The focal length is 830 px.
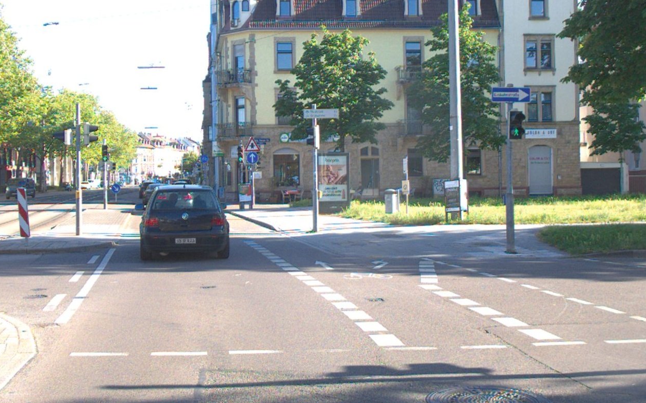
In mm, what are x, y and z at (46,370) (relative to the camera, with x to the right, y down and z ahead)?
(-2236, 1309, 6655)

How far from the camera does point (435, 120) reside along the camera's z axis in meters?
46.9

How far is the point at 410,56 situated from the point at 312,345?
188ft

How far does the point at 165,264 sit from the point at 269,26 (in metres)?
43.0

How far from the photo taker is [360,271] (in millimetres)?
13727

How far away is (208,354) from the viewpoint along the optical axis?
7.33 meters

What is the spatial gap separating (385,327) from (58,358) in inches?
130

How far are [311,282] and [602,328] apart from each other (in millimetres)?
4841

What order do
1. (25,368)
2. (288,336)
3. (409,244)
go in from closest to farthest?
1. (25,368)
2. (288,336)
3. (409,244)

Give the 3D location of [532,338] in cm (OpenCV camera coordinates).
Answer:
(198, 123, 805)

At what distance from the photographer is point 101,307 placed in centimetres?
993

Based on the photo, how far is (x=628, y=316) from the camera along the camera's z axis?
30.0 feet

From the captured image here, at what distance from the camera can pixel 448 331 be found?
8.41 meters

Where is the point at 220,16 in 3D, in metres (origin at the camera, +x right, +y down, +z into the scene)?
(-8.06, -13.96, 65.17)

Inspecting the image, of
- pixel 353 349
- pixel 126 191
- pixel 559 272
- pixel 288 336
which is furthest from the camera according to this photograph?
pixel 126 191

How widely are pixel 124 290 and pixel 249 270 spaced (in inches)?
119

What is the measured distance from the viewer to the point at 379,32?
188 feet

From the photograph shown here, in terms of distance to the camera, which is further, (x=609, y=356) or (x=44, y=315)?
(x=44, y=315)

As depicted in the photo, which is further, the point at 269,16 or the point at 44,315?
the point at 269,16

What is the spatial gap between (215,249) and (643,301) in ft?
24.7

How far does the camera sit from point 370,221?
27.6 m

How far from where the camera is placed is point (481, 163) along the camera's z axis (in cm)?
5874
